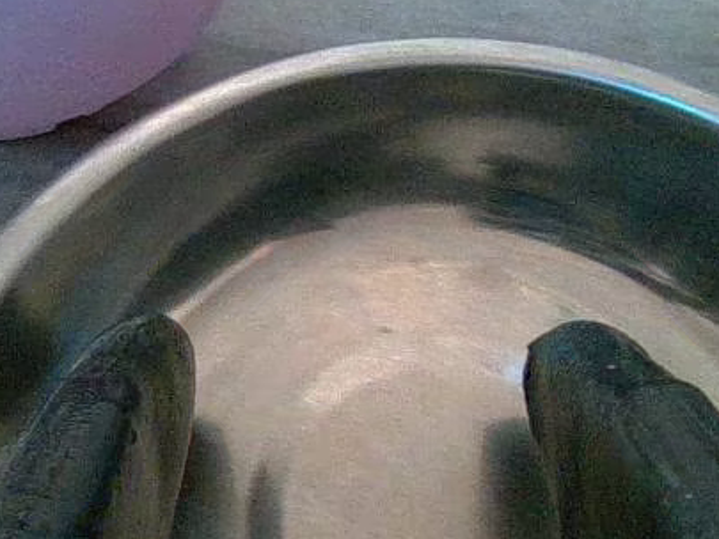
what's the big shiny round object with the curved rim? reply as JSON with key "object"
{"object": "metal bowl"}

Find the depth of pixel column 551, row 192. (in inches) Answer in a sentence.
Pixel column 551, row 192 sits about 5.4 in away.

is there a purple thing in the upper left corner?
Yes, there is.

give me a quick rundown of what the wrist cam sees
A shiny metal bowl fills most of the view, with two dark gripper fingers reaching in from the bottom left and bottom right. Part of a rounded purple object shows at the upper left, on a grey surface. The image is a bit grainy and nothing is held between the fingers.

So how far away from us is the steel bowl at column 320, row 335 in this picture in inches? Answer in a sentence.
The camera is 5.0 in from the steel bowl at column 320, row 335.

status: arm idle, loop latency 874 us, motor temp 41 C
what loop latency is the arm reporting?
The loop latency is 874 us.

